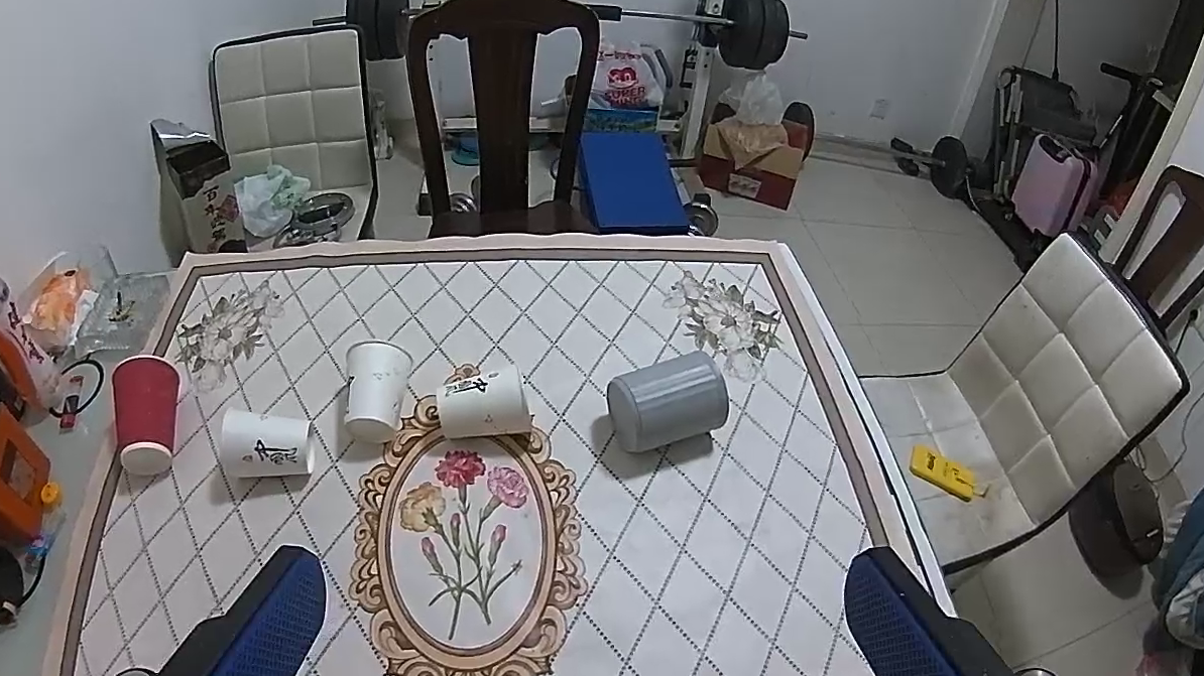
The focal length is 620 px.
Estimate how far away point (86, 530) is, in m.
0.517
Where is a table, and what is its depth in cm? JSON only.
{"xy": [691, 596], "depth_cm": 55.7}
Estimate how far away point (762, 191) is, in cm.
236.6
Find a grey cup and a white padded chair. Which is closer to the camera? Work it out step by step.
Grey cup: pixel (666, 402), depth ≈ 61.5 cm
White padded chair: pixel (1034, 395), depth ≈ 97.9 cm
Comparison: 61.5 < 97.9
Closer to the camera: grey cup
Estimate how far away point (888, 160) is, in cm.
284.9
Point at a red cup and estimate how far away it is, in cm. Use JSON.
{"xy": [143, 412], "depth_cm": 55.8}
